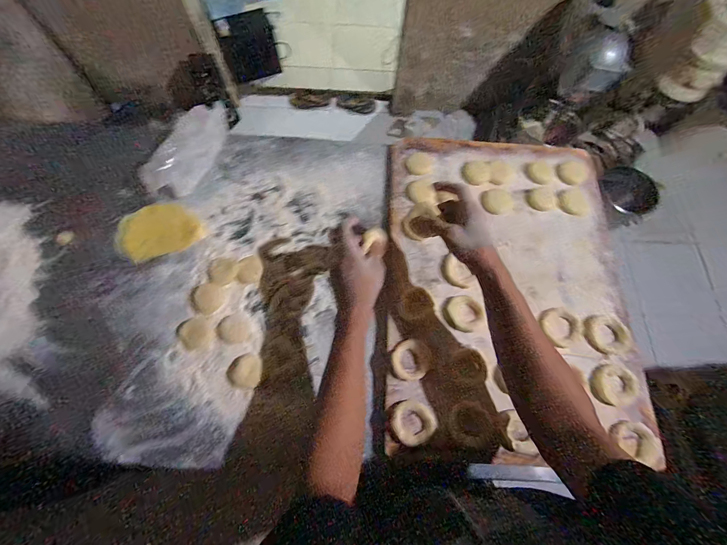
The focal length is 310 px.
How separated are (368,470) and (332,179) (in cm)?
53.2

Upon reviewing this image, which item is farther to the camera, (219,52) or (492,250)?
(219,52)

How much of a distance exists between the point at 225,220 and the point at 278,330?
0.830ft

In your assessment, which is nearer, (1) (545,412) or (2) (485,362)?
(1) (545,412)

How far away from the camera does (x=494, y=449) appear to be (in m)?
0.473

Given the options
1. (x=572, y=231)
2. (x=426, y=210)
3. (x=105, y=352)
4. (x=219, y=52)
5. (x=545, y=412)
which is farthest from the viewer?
(x=219, y=52)

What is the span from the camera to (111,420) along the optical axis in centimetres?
49.1

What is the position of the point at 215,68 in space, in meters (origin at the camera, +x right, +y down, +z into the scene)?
(-0.757, -1.042, 1.591)

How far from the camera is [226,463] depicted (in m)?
0.469

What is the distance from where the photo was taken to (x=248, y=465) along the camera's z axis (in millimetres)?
467

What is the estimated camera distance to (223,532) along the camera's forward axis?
1.340 feet

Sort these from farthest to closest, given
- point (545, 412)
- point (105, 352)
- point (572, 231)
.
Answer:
1. point (572, 231)
2. point (105, 352)
3. point (545, 412)

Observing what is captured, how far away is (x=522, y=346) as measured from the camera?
0.406 meters

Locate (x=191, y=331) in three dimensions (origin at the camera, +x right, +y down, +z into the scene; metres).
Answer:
(-0.301, 0.104, 0.544)

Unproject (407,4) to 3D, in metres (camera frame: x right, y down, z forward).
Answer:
(0.208, -1.267, 1.471)

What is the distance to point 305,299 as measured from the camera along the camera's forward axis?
575mm

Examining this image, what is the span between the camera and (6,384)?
0.496 metres

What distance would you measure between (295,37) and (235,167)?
2.060m

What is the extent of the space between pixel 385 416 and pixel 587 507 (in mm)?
261

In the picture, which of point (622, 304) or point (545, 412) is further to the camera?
point (622, 304)

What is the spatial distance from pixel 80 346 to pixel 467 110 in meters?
1.841

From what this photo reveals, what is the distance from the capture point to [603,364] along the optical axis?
527mm

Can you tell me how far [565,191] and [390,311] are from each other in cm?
44.0
